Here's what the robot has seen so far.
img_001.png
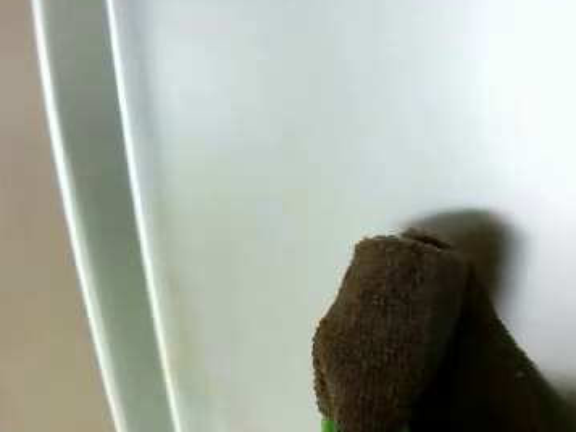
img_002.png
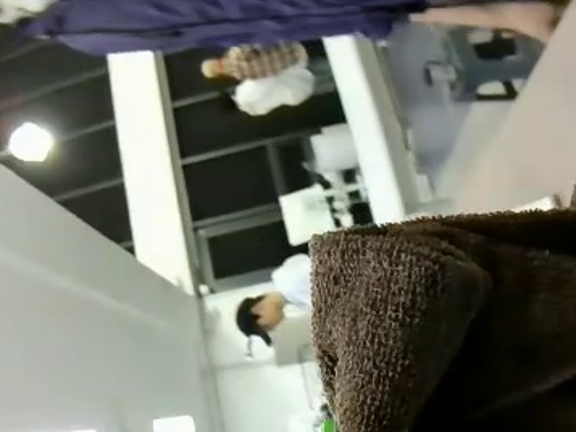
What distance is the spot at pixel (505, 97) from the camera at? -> 238.6 centimeters.
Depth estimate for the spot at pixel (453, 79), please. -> 227.7 centimeters.
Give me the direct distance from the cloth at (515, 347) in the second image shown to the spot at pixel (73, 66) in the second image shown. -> 658.3 centimeters.
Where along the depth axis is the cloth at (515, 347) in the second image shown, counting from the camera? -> 11.6 centimeters.
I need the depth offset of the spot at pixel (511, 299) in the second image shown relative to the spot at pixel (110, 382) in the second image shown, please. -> -336.8 centimeters.
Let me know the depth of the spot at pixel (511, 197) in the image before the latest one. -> 13.4 centimeters.
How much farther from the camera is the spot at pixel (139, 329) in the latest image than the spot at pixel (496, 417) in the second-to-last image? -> 420.5 centimeters.
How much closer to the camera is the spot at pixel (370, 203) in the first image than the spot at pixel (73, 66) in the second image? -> 586.2 centimeters.
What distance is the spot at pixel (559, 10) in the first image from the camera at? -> 11.3 centimeters.
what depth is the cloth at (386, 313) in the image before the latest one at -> 12.1 centimeters.
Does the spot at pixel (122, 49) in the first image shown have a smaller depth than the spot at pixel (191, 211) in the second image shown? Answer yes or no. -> Yes.
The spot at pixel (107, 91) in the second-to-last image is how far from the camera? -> 22.6 centimeters.
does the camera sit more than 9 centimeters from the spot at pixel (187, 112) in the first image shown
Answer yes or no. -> Yes.
